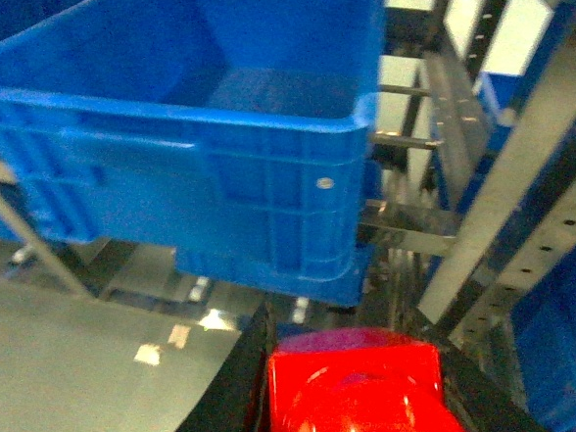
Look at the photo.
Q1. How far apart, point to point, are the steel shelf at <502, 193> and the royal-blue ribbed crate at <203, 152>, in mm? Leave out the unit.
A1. 261

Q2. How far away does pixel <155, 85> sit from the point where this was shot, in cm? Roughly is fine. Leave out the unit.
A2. 57

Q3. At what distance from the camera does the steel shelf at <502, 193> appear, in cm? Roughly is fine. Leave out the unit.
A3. 34

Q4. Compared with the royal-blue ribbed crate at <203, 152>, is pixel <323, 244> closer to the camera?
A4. No.

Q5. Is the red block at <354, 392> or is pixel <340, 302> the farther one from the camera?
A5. pixel <340, 302>

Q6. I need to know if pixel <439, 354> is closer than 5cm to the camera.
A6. No.

